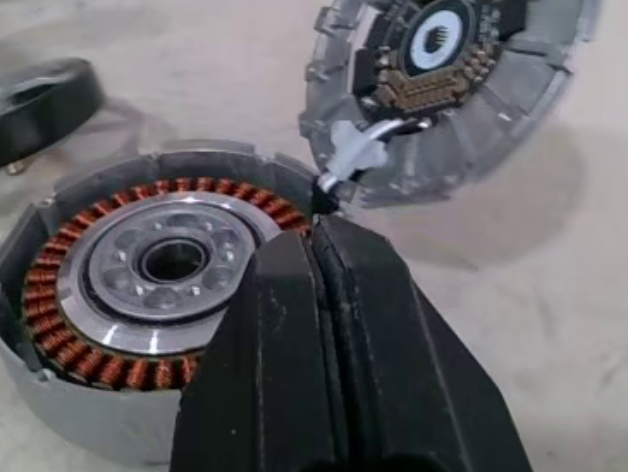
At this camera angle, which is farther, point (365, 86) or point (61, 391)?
point (365, 86)

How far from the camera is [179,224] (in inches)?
7.36

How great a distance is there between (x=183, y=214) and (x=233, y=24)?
0.619 ft

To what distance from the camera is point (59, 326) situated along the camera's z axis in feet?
0.539

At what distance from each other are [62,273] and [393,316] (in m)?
0.126

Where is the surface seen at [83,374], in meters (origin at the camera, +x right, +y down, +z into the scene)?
(-0.052, 0.031, 0.152)

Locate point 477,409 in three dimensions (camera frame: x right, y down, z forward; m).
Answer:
(0.015, 0.016, 0.067)

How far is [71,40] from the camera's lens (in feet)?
1.131

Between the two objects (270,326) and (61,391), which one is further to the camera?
(61,391)

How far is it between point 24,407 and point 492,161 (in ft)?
0.428

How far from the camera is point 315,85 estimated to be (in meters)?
0.202

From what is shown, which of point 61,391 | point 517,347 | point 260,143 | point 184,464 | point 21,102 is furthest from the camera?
point 260,143

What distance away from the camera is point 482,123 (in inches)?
5.89

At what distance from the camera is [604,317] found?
0.617 ft

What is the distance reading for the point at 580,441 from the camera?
0.161 metres

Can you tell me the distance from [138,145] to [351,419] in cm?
21.7

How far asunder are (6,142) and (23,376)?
0.098 metres

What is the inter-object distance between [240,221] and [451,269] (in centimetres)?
6.5

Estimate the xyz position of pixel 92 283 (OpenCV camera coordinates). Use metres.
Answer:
(-0.056, 0.012, 0.169)

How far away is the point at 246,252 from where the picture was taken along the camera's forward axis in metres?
0.175

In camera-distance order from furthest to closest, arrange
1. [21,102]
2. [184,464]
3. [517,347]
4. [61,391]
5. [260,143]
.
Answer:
[260,143] > [21,102] > [517,347] > [61,391] > [184,464]

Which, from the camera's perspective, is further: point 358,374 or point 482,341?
point 482,341

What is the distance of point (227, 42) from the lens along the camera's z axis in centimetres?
33.1
